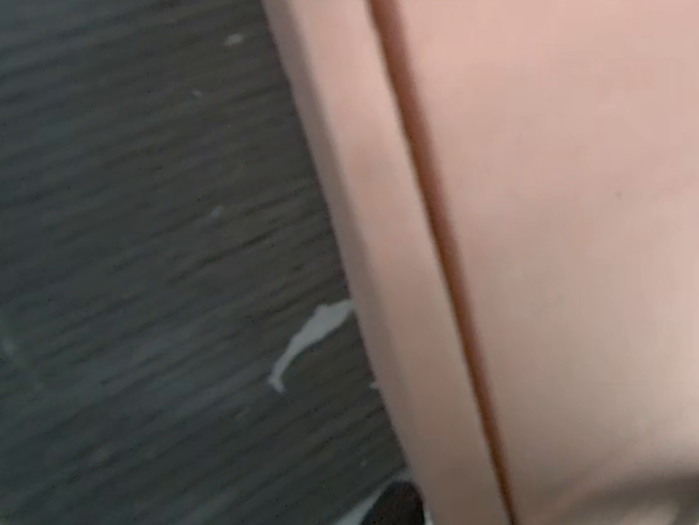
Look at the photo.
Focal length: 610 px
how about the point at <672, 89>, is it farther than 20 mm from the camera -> yep
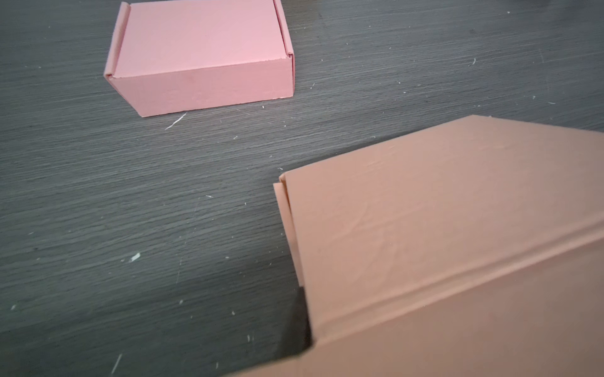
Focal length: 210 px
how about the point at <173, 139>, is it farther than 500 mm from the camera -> nope
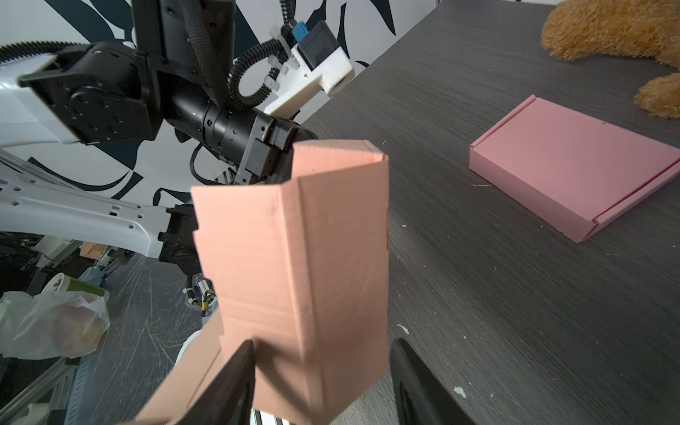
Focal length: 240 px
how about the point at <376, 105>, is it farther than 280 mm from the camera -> yep
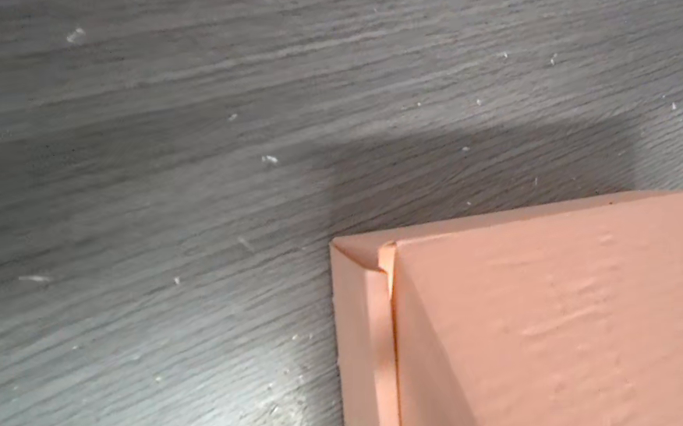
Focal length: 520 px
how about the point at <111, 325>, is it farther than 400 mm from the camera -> nope
